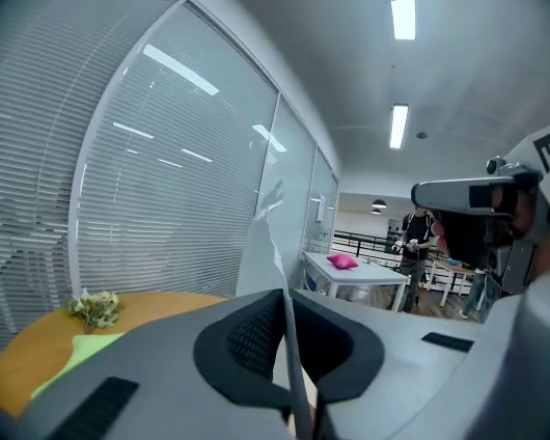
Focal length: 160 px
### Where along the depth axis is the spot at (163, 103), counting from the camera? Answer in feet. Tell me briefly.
About 1.9 feet from the camera.

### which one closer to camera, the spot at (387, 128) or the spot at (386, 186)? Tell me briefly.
That would be the spot at (387, 128).

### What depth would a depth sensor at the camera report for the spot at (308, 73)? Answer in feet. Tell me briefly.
6.0 feet from the camera.

